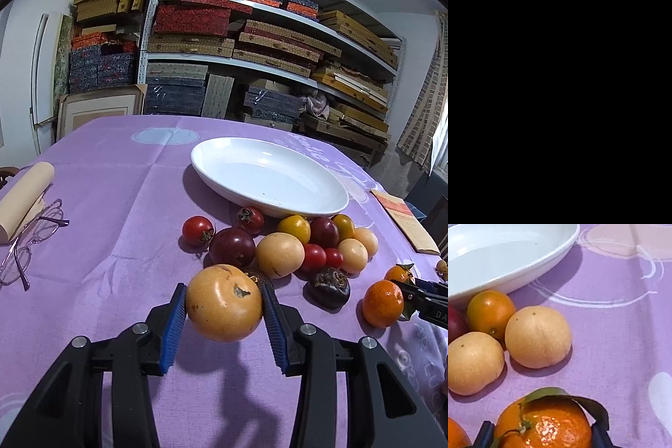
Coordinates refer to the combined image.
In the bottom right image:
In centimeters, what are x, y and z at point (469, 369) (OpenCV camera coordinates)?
(-5.4, 1.9, 14.4)

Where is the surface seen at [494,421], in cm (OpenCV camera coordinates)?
(-3.9, 5.1, 14.2)

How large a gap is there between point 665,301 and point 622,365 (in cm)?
8.4

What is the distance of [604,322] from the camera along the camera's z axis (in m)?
0.194

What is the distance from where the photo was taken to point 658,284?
0.226 m

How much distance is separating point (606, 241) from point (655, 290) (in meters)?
0.126

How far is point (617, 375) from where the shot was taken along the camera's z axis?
0.513 ft

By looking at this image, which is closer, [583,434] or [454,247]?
[583,434]

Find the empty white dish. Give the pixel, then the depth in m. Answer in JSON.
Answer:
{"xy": [481, 260], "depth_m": 0.300}

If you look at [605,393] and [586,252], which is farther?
[586,252]

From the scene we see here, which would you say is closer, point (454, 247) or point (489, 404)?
point (489, 404)

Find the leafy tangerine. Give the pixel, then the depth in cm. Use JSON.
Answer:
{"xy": [544, 444], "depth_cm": 9.2}

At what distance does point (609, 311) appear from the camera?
203 millimetres

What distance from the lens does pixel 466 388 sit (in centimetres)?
14.7

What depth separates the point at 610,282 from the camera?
235 millimetres

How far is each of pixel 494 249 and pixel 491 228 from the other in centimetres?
6.8

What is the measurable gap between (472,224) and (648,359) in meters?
0.344

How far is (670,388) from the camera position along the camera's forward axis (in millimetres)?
143

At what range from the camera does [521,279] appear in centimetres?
20.6
